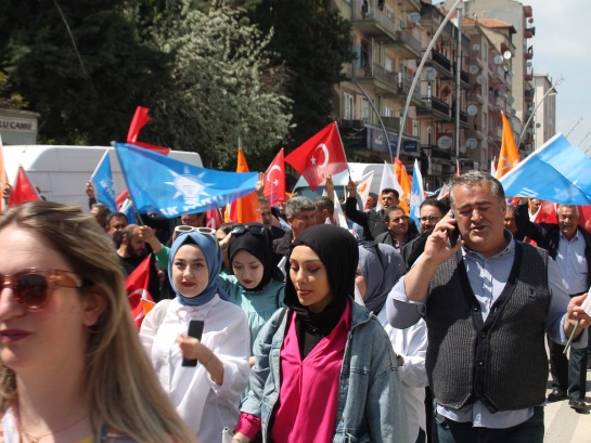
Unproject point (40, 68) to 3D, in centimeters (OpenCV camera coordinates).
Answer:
(-627, -376, 2037)

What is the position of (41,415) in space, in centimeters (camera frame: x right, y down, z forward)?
(-57, 43, 184)

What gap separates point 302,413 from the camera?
3.20m

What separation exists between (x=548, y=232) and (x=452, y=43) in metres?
59.6

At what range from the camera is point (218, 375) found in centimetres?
366

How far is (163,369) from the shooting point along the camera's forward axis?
3.85m

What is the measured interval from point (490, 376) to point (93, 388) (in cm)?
213

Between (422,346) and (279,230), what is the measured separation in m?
4.38

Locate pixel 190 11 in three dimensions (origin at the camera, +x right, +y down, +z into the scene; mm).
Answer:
(-3339, -6679, 26222)

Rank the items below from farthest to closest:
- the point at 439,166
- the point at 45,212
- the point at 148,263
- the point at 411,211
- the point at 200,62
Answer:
the point at 439,166, the point at 200,62, the point at 411,211, the point at 148,263, the point at 45,212

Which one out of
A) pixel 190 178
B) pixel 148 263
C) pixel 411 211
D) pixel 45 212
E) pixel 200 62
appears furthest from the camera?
pixel 200 62

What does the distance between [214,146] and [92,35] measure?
20.3ft

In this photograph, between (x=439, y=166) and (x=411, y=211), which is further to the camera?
(x=439, y=166)

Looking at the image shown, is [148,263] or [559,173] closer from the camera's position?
[148,263]

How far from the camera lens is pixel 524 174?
7.77 m

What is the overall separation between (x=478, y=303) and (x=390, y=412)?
0.79 meters

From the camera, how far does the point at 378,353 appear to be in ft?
10.5

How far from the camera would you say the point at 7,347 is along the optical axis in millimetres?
1761

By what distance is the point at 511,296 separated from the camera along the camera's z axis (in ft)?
11.8

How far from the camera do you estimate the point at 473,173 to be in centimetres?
378

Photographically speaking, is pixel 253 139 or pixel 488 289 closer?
pixel 488 289

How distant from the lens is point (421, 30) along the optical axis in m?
57.6

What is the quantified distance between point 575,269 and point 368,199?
8087 mm
